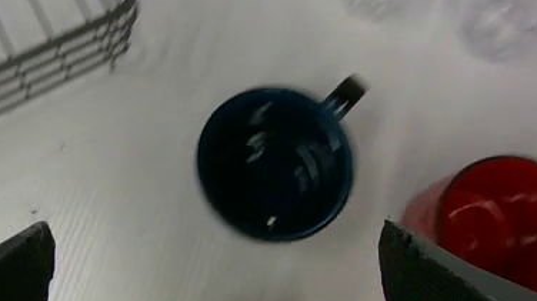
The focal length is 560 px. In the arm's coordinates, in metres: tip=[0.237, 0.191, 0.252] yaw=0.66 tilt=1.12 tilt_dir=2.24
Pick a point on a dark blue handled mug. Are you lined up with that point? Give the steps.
Dark blue handled mug: at (276, 164)
Where the gripper would land if lowered straight down: (223, 277)
Gap right in the picture ≈ 0.038 m
Gap up in the picture ≈ 0.075 m
Picture right, in the arm's axes = (cos(yaw), sin(yaw)) = (cos(0.66), sin(0.66)) = (0.790, 0.613)
Picture up, in the arm's axes = (-sin(yaw), cos(yaw)) = (-0.613, 0.790)
Move = gap right × picture right + gap up × picture up = 0.038 × (0.790, 0.613) + 0.075 × (-0.613, 0.790) = (-0.016, 0.083) m
Goal = tip + move = (0.237, 0.191) + (-0.016, 0.083) = (0.221, 0.274) m
Distance to move = √((-0.016)² + 0.083²) = 0.085 m
Lined up (within 0.02 m)? 0.085 ≥ 0.02, so no
